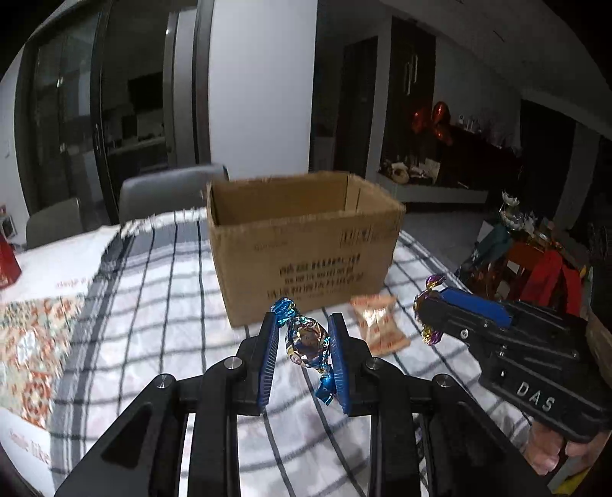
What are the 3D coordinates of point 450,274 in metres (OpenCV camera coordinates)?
(0.287, 0.028, 0.394)

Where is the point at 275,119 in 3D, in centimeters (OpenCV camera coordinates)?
(-15.7, -78.7, 114.6)

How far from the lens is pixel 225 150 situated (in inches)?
45.91

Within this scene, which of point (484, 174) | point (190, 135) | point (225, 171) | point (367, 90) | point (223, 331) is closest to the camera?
point (223, 331)

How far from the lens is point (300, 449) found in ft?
0.565

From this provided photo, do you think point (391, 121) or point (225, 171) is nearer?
point (225, 171)

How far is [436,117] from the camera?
1.991m

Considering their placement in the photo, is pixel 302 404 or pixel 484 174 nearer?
pixel 302 404

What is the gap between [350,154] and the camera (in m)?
2.893

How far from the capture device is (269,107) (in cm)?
109.5

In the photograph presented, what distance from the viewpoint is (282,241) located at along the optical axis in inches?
9.09

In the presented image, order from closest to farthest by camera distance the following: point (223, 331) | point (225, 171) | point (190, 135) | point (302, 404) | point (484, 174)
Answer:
1. point (302, 404)
2. point (223, 331)
3. point (225, 171)
4. point (190, 135)
5. point (484, 174)

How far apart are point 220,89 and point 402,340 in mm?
1341

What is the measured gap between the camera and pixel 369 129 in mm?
2363

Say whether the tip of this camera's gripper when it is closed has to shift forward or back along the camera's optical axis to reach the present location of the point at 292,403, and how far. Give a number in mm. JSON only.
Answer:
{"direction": "forward", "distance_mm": 84}

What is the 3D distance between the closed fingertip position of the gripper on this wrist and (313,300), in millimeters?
175

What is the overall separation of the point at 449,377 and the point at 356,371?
3.5cm

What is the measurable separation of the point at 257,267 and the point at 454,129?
3.075m

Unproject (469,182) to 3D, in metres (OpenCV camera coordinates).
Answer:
(2.327, -1.078, 2.551)

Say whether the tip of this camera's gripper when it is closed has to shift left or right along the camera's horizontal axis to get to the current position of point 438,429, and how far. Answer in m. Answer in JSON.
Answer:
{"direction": "right", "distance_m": 0.040}

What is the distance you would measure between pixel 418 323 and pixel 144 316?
408mm

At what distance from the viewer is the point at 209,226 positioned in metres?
0.208

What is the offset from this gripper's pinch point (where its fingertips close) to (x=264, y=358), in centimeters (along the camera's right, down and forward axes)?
(-1.4, 0.3, -4.7)

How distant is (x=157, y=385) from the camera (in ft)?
0.199

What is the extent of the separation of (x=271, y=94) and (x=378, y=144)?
1.613 metres

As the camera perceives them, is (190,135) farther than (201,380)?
Yes

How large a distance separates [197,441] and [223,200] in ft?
1.056
